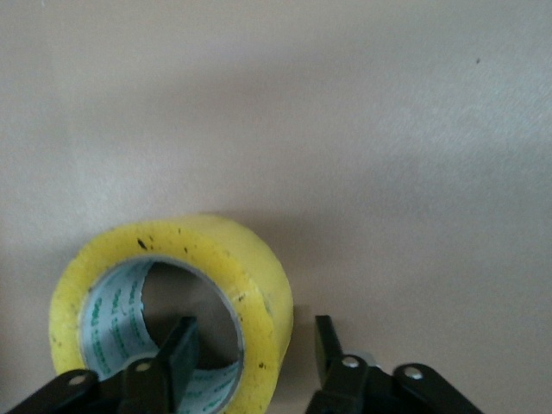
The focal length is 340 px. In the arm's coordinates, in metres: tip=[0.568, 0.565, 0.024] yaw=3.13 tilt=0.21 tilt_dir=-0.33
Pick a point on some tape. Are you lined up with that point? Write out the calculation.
Tape: pixel (98, 332)
Spot straight below the gripper: (256, 329)
Offset right in the picture ≈ -0.065 m
Offset up in the picture ≈ 0.005 m
Picture right, in the arm's axes = (cos(yaw), sin(yaw)) = (cos(3.13), sin(3.13)) = (-1.000, 0.012)
Picture up, in the arm's axes = (-sin(yaw), cos(yaw)) = (-0.012, -1.000)
Move = offset right · picture right + offset up · picture up = -0.065 · (-1.000, 0.012) + 0.005 · (-0.012, -1.000) = (0.065, -0.006) m
Target = tip + move = (0.568, 0.565) + (0.065, -0.006) = (0.633, 0.559) m
Distance to move = √(0.065² + (-0.006)²) = 0.065 m
Lined up (within 0.02 m)? 0.065 ≥ 0.02, so no
